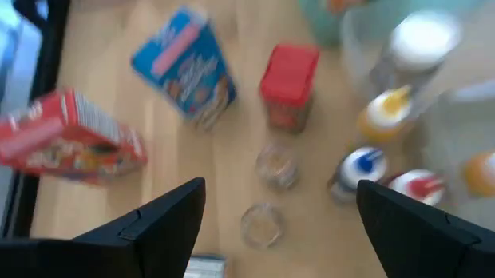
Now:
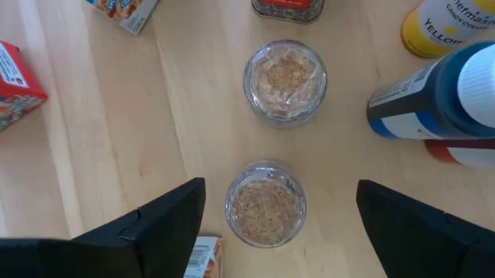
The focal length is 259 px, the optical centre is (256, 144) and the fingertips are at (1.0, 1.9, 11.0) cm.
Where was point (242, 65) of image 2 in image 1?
[257, 154]
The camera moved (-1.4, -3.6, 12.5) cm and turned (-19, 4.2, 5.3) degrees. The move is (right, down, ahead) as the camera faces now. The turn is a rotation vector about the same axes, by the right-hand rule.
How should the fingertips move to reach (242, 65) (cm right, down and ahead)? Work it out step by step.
Match in image 1: (257, 154)
Lens distortion: small
With the camera's turn undone = (257, 154) rotated by (19, -4.2, -5.3) degrees = (234, 67)
Shift in x = 234 - 242 = -8 px, too small to triangulate
Depth ~ 17.5 cm
Right of the camera = (x - centre x) * depth / focal length = (242 - 256) * 17.5 / 259 = -0.9 cm
Down from the camera = (y - centre y) * depth / focal length = (65 - 144) * 17.5 / 259 = -5.3 cm
From the fingertips = (right, down, depth) - fingertips = (-0.9, -5.3, 17.5) - (1.0, 1.9, 11.0) = (-1.9, -7.2, 6.5) cm
Is that point where the fingertips would close? no
